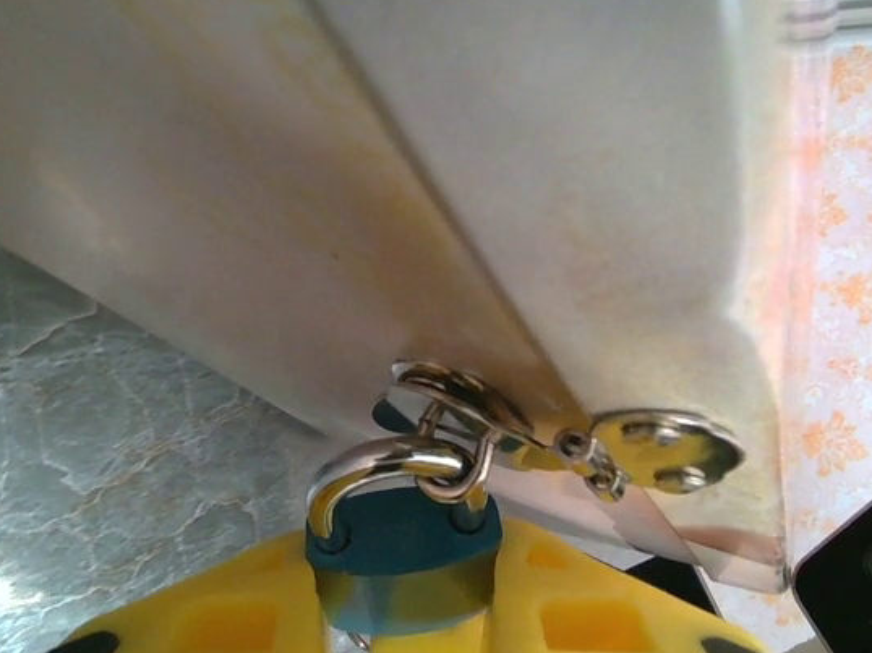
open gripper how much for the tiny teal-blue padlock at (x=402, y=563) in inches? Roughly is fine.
about 1 inch

